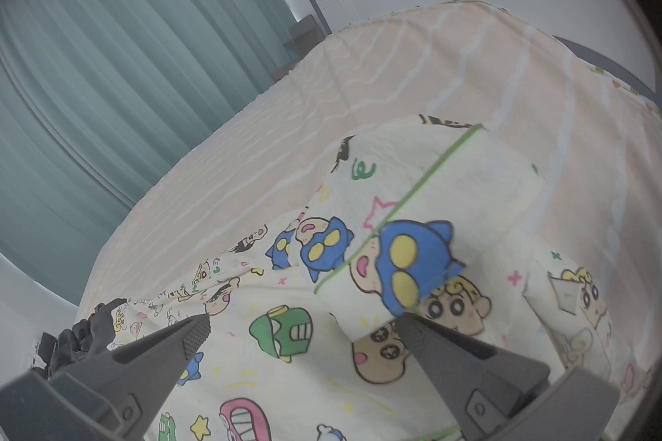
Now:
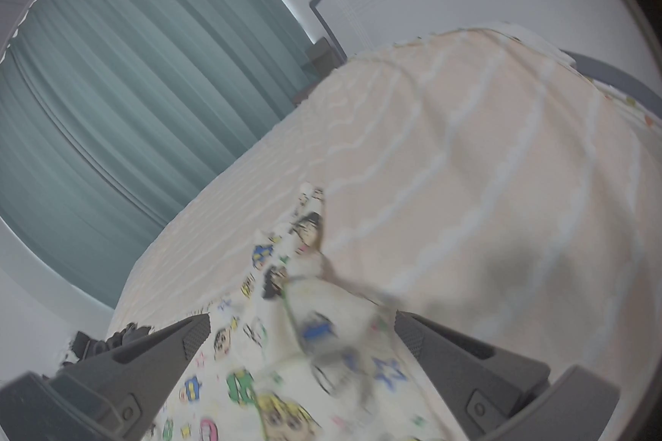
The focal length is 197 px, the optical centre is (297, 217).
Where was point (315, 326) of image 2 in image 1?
moved
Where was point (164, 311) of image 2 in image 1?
[143, 278]
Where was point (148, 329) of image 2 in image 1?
[122, 302]
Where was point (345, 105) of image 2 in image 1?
[349, 57]
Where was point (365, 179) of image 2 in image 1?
[388, 101]
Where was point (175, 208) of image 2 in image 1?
[145, 187]
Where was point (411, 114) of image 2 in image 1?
[423, 54]
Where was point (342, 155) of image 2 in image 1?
[359, 86]
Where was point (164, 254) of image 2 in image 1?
[137, 228]
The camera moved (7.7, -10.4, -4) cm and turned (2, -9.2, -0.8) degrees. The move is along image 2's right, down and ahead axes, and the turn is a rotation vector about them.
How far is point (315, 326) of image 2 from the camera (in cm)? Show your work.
Same point in image 1: it moved, so can't triangulate
Depth ≈ 11.1 cm
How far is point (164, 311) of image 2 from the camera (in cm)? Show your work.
Same point in image 1: (143, 278)
Lens distortion: too large to triangulate
Depth ≈ 41.3 cm
